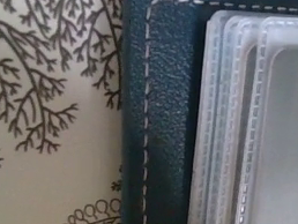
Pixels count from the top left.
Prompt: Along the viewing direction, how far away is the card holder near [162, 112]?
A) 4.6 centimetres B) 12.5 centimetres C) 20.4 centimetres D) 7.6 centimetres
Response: D)

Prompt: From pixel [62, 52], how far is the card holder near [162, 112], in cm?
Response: 1.8 centimetres.

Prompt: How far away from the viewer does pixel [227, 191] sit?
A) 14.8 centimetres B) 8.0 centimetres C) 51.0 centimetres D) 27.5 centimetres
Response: B)

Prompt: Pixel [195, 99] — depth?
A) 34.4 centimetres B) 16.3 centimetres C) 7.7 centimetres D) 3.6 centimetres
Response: C)

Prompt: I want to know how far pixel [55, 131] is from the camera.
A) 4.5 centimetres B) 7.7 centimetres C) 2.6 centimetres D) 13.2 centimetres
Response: B)

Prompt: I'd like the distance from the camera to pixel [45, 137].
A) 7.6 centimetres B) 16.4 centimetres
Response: A)

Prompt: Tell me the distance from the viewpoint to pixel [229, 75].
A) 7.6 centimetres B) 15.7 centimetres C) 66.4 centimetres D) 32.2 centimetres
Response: A)

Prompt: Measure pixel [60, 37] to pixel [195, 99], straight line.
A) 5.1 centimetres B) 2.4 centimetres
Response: B)

